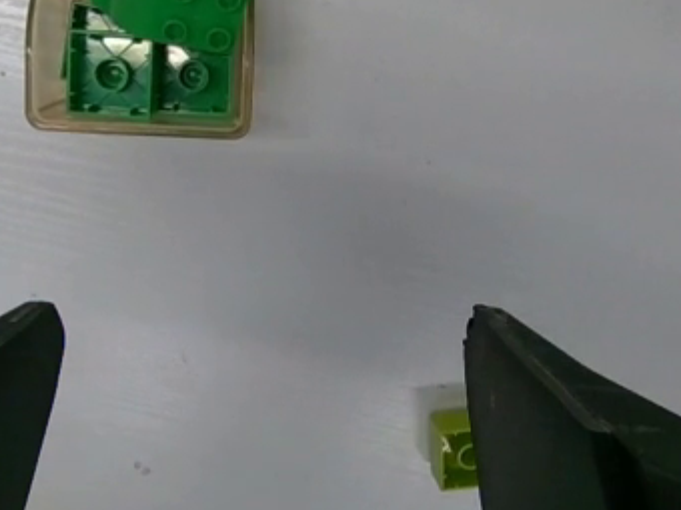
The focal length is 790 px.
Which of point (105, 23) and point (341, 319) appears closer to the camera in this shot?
point (105, 23)

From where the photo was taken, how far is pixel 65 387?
0.363 meters

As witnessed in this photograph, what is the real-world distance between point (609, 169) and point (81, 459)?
28.7cm

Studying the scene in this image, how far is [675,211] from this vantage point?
38.6cm

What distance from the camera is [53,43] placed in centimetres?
29.7

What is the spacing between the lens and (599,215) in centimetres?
38.1

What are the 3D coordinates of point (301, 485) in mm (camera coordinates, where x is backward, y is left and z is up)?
(-393, 20, -114)

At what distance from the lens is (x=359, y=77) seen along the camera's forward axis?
1.143 ft

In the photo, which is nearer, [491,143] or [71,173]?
[71,173]

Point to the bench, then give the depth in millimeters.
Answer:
(439, 51), 351 millimeters

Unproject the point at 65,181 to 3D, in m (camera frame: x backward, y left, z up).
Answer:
(-0.340, 0.122, 0.033)

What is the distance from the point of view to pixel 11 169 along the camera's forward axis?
1.100ft

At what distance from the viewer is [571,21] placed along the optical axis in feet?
1.169

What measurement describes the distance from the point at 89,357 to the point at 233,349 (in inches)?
2.66

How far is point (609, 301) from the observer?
392mm

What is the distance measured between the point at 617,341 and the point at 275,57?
0.216 meters

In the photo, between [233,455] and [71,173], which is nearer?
[71,173]

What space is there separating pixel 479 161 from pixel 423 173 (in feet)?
0.087
